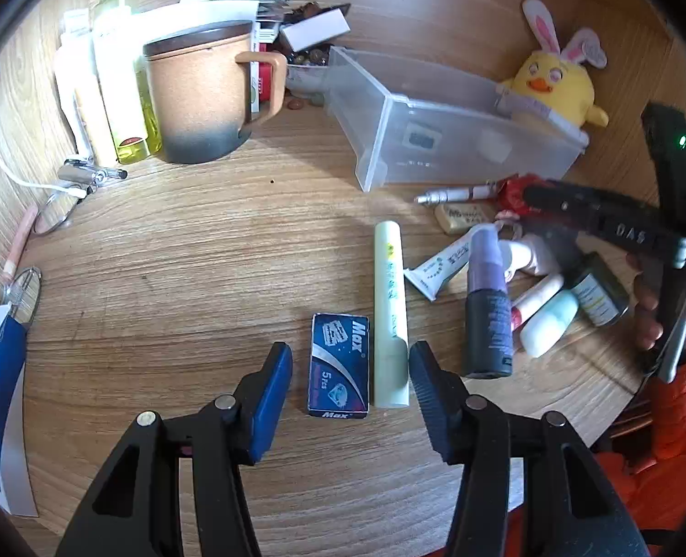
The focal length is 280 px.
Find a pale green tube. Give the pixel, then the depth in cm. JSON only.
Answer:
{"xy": [390, 316], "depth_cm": 12.9}

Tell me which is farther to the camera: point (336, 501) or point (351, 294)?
point (351, 294)

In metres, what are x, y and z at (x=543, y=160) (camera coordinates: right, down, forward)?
(0.202, -0.120, 0.212)

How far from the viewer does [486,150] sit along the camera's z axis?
19.3cm

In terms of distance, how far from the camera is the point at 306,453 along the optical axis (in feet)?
0.35

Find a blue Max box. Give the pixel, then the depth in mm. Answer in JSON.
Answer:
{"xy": [338, 364], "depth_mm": 120}

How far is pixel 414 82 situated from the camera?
0.880ft

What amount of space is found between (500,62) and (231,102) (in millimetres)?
466

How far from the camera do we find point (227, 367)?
0.403 feet

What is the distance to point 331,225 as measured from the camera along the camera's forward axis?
0.18 meters

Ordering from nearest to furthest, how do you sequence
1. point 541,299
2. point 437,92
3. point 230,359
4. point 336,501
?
point 336,501 < point 230,359 < point 541,299 < point 437,92

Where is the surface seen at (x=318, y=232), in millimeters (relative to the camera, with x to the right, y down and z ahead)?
(-16, -29, 176)

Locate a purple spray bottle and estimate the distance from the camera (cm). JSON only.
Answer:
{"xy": [486, 302], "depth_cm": 12.8}

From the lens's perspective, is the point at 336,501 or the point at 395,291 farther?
the point at 395,291

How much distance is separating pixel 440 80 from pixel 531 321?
0.977 feet

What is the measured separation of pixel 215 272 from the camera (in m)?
0.15

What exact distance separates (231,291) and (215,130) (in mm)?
132

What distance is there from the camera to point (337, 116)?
0.782ft

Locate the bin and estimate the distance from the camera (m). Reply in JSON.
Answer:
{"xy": [443, 133], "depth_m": 0.171}

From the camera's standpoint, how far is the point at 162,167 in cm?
19.9

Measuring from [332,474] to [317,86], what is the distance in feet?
1.15

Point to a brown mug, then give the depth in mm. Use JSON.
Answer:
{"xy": [198, 92], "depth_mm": 147}
